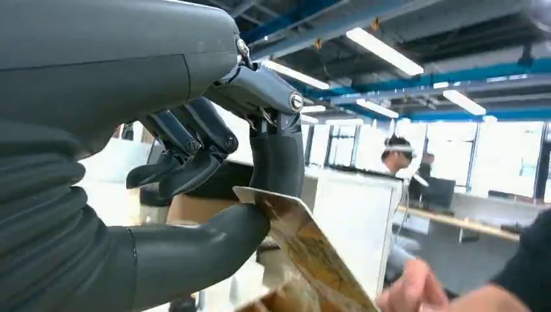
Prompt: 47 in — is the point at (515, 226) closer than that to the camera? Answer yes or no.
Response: No.

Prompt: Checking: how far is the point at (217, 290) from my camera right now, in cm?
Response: 38.7 cm from the camera.

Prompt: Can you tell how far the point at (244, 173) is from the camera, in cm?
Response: Roughly 78.6 cm.

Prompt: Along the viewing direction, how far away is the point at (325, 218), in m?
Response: I'd say 0.459 m.

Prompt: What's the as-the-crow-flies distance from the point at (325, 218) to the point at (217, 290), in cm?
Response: I'd say 19.7 cm.

